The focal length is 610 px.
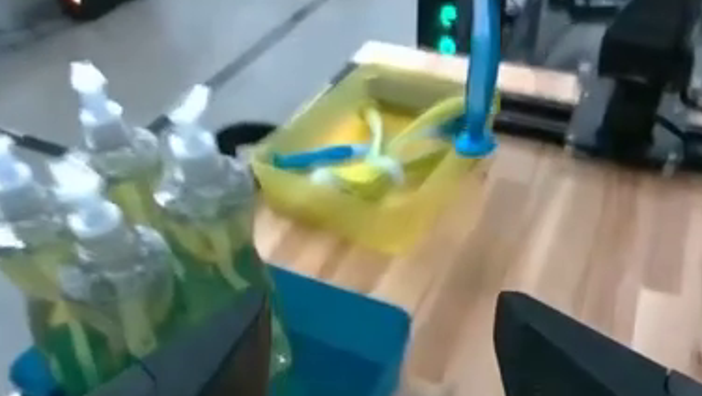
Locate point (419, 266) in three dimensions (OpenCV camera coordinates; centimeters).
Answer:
(6.6, 6.7, 59.1)

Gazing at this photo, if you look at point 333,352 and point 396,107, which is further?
point 396,107

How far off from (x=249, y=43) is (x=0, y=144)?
2.860 metres

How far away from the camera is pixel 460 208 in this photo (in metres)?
0.655

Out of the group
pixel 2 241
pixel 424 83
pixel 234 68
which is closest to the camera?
pixel 2 241

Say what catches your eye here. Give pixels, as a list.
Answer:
- blue brush (484, 53)

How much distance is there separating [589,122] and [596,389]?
71.9 centimetres

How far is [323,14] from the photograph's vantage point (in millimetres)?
3331

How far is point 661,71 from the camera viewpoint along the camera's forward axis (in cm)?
62.8

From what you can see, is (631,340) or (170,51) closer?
(631,340)

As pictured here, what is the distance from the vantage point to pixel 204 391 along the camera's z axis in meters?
0.067

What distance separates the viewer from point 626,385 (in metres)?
0.071

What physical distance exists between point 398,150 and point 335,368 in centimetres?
26.8

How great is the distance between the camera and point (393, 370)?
0.438 meters

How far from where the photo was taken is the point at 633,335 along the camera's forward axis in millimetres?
514

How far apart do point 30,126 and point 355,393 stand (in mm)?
2517

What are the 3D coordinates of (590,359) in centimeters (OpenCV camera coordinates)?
(3.1, 2.1, 7.8)

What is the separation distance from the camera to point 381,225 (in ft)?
1.899
